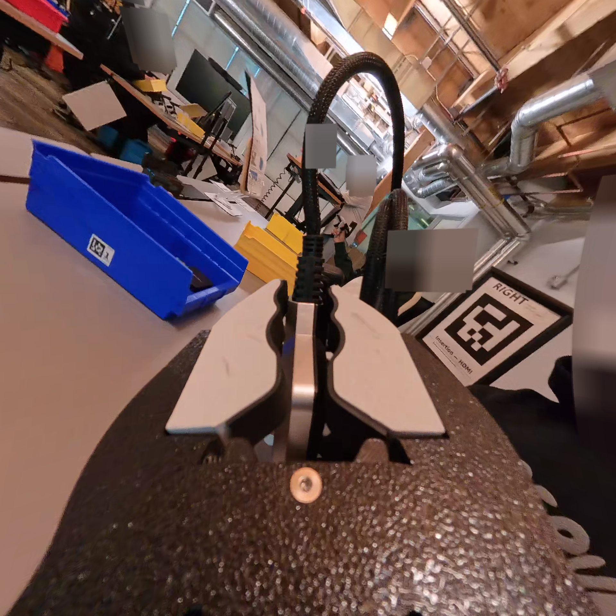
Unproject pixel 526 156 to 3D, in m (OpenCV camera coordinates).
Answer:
(2.208, -1.529, 2.606)

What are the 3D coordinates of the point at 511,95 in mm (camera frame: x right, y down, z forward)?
(2405, -2511, 3053)

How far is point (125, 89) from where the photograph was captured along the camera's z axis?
2.662 m

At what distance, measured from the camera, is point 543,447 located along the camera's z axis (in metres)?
0.301

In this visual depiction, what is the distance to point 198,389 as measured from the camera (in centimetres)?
7.2

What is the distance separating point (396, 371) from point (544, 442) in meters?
0.367

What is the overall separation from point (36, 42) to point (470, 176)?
390.5 cm

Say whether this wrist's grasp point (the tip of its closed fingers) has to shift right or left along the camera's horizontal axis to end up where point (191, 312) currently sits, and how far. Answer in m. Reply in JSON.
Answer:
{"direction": "left", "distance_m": 0.211}

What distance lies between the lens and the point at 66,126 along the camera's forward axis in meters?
2.618

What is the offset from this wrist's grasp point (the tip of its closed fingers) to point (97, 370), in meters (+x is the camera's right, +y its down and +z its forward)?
(-0.229, 0.078, 0.139)

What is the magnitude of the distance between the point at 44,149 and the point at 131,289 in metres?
0.220

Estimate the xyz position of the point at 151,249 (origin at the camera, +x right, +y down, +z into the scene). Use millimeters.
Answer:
(-220, -82, 363)

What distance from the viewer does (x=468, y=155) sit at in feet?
10.113

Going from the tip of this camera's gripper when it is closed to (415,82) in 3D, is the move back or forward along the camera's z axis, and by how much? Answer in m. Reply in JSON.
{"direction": "forward", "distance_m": 2.870}

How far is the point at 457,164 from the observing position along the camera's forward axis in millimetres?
3144

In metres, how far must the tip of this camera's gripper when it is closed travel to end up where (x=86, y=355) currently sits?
0.290

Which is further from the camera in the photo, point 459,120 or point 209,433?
point 459,120

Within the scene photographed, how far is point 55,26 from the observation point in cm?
147.2

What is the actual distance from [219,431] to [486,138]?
4.930 m

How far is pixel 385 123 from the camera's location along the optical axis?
491.6 centimetres

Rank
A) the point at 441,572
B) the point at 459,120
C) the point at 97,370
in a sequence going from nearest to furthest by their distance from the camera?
the point at 441,572
the point at 97,370
the point at 459,120

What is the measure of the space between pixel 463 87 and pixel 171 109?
3719 millimetres

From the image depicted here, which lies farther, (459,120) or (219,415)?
(459,120)

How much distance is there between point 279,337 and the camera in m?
0.101

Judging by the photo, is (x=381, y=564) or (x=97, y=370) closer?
(x=381, y=564)

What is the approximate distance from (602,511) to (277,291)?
1.193ft

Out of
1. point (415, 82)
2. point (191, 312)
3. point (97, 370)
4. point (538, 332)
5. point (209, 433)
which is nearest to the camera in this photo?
point (209, 433)
